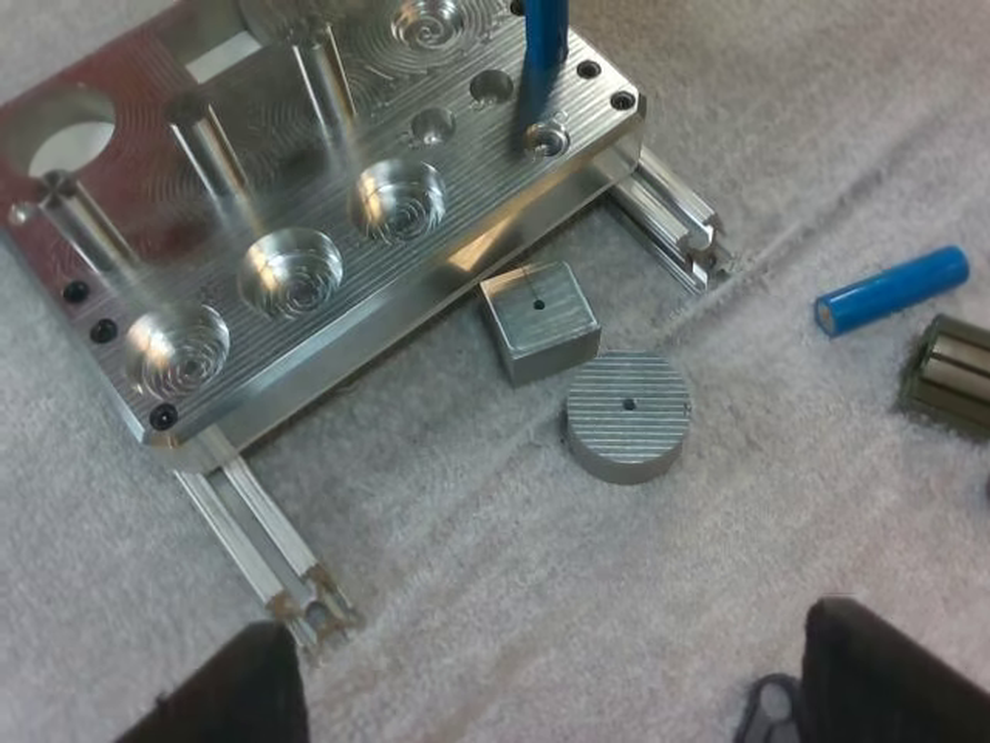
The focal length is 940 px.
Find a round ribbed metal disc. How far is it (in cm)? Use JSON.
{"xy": [627, 401], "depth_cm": 37.6}
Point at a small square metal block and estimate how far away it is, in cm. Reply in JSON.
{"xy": [548, 332], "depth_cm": 38.8}
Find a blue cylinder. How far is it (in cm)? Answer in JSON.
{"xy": [882, 294], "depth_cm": 40.4}
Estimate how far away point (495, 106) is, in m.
0.40
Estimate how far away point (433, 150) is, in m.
0.39
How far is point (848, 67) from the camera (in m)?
0.47
